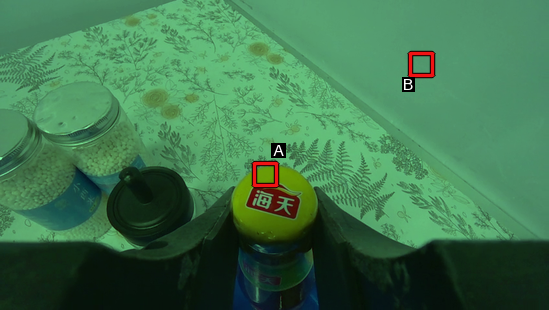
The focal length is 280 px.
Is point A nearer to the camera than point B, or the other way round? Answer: Point A.
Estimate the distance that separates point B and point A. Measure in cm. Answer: About 32 cm.
